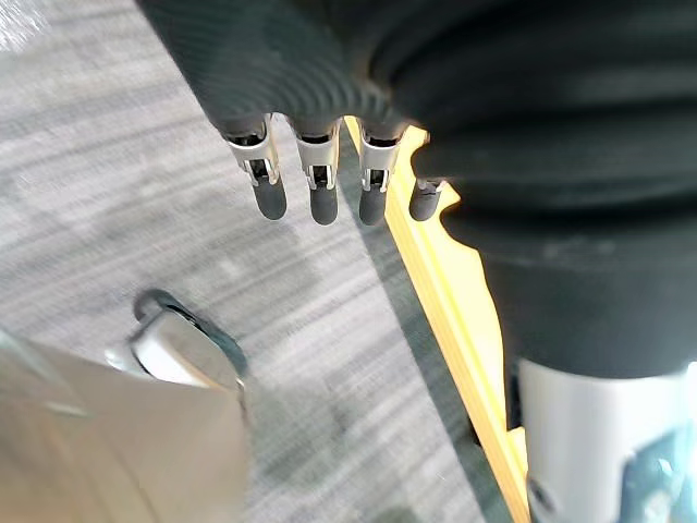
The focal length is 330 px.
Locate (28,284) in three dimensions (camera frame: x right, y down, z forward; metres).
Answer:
(-0.430, 0.017, 0.426)

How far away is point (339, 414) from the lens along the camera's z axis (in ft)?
1.90

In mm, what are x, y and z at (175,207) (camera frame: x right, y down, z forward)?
(-275, -97, 496)

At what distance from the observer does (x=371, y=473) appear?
0.60 metres

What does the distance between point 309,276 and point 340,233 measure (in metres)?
0.10

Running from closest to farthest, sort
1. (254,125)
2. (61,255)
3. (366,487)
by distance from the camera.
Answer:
(254,125) < (61,255) < (366,487)

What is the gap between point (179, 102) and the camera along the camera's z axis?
0.51 m

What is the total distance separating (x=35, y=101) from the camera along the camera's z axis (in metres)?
0.44

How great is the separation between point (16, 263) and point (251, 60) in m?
0.55

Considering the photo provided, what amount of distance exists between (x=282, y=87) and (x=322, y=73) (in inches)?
0.46

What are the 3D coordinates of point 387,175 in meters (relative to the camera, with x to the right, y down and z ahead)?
(0.014, -0.048, 0.163)

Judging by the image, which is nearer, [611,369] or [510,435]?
[611,369]

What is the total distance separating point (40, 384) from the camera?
0.13 metres

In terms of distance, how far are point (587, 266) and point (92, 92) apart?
2.096 ft

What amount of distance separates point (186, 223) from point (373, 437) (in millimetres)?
484

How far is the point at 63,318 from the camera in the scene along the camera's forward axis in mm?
438

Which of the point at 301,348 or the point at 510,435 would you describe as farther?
the point at 301,348

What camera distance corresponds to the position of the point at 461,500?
0.68m

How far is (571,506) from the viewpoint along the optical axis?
0.209 feet

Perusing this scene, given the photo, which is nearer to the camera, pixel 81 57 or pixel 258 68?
pixel 258 68

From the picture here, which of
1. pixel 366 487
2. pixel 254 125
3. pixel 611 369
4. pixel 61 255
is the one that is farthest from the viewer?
pixel 366 487

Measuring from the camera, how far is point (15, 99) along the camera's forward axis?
43.0 cm
